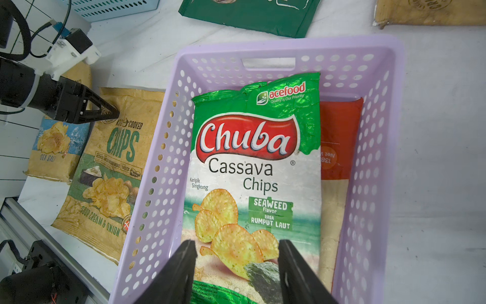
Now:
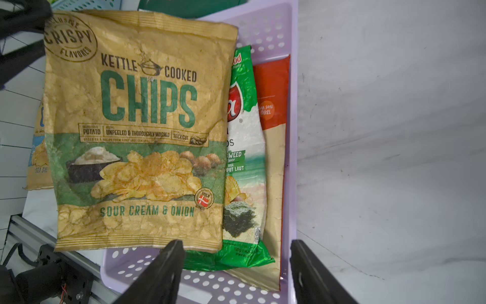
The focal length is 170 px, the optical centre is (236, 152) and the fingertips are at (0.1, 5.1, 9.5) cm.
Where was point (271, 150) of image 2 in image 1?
[326, 208]
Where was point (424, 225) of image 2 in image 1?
out of view
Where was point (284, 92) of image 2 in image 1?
[352, 142]
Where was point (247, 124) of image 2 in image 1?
[302, 170]
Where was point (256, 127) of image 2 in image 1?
[314, 176]
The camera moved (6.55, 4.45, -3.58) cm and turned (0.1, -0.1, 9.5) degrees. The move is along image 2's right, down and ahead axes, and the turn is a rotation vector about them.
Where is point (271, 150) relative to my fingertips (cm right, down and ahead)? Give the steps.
In image 1: (326, 208)
Lens distortion: small
Without the rotation = (326, 208) rotated by (-0.1, 0.1, -9.5) degrees = (334, 193)
Disparity in x = 334 - 271 = 63 px
Pixels from centre = 334 - 236 = 98 px
Depth = (focal length * move right - pixels from centre * move ahead) / disparity = (170 * 6.55 - 98 * (-3.58)) / 63 = (1113.5 - (-350.84)) / 63 = 1464.34 / 63 = 23.2 cm
Right of the camera = (x - centre x) * depth / focal length = (271 - 236) * 23.2 / 170 = 4.8 cm
Down from the camera = (y - centre y) * depth / focal length = (150 - 152) * 23.2 / 170 = -0.3 cm
Offset = (right, down, depth) - fingertips = (4.8, -0.3, 23.2) - (0.1, 5.1, 9.5) = (4.7, -5.4, 13.7) cm
Would the fingertips close on that exact spot? no
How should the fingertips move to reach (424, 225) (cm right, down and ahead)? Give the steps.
In image 1: out of view, so can't triangulate
Depth by eye ~ 18.7 cm
Right of the camera ~ 20.7 cm
Down from the camera ~ 7.5 cm
Offset = (right, down, depth) - fingertips = (20.7, 7.5, 18.7) - (0.1, 5.1, 9.5) = (20.6, 2.4, 9.2) cm
Would the fingertips close on that exact spot? no
